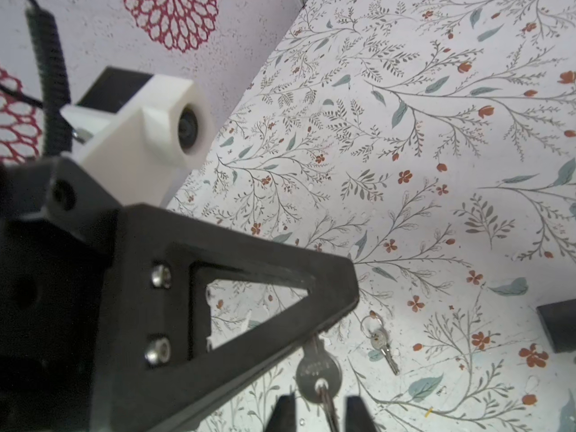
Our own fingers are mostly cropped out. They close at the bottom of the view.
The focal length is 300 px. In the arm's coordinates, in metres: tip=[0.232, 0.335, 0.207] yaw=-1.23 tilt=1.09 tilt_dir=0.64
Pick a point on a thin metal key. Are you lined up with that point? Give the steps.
Thin metal key: pixel (319, 373)
Spot straight below the gripper: (318, 414)
Offset right in the picture ≈ 0.003 m
Offset up in the picture ≈ 0.011 m
Picture right, in the arm's axes = (cos(yaw), sin(yaw)) = (cos(-1.23), sin(-1.23)) = (0.334, -0.942)
Picture up, in the arm's axes = (-sin(yaw), cos(yaw)) = (0.942, 0.334)
Move = offset right × picture right + offset up × picture up = 0.003 × (0.334, -0.942) + 0.011 × (0.942, 0.334) = (0.011, 0.001) m
Goal = tip + move = (0.232, 0.335) + (0.011, 0.001) = (0.243, 0.336) m
Length of the move = √(0.011² + 0.001²) = 0.011 m
Lined up (within 0.02 m)? 0.011 < 0.02, so yes
